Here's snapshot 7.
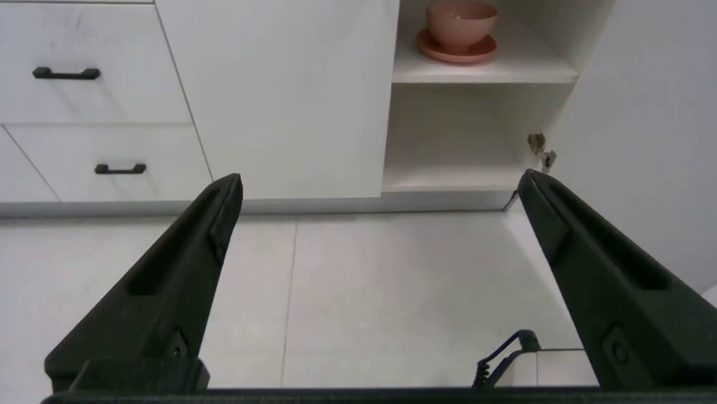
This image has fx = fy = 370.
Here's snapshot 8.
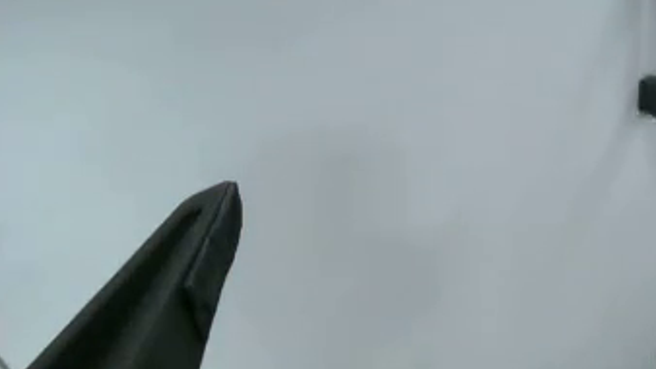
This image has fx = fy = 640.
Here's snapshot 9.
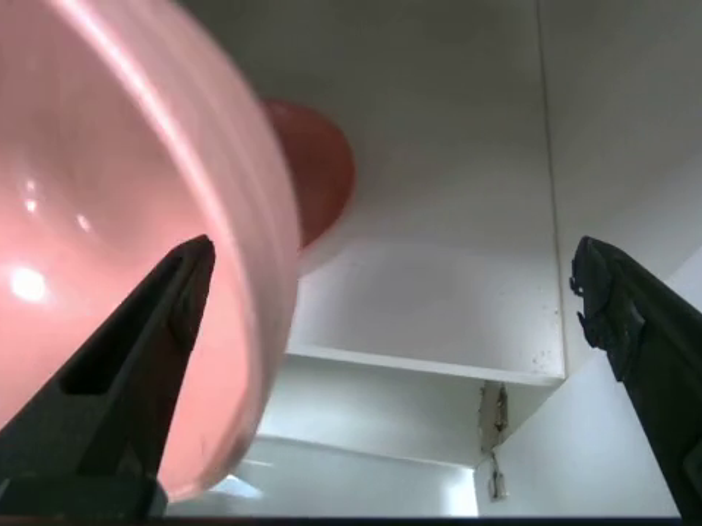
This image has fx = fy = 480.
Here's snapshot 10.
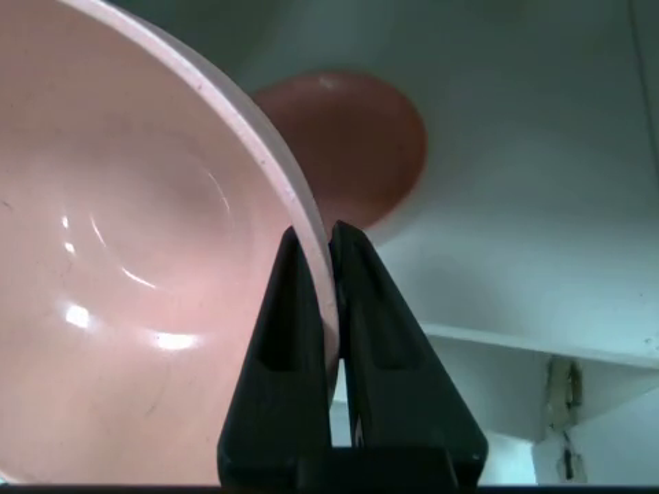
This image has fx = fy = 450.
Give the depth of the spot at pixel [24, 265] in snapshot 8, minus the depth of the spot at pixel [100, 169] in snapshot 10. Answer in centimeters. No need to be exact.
12
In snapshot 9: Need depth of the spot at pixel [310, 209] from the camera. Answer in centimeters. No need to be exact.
32
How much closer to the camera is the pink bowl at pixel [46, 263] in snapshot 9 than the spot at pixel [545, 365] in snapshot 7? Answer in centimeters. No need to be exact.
32
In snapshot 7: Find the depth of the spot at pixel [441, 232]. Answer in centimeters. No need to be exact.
96
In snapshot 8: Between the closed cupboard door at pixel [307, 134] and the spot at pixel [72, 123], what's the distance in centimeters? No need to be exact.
9
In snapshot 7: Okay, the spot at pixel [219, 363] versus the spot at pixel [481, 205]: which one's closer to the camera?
spot at pixel [219, 363]
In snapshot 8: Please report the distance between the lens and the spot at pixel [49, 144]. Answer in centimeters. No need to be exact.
26
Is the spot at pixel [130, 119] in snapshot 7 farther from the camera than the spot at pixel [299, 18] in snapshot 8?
Yes
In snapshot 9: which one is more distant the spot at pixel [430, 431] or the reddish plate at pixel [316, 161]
spot at pixel [430, 431]
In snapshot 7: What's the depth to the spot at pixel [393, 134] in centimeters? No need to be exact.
104
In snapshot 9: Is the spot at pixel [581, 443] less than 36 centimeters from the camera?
Yes
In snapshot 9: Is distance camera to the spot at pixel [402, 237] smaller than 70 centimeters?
Yes
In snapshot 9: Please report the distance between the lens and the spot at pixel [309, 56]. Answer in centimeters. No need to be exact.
43
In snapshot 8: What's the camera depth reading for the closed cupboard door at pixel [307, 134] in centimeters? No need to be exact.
29
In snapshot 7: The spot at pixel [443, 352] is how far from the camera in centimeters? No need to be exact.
75
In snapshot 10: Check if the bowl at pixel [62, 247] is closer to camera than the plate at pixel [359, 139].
Yes
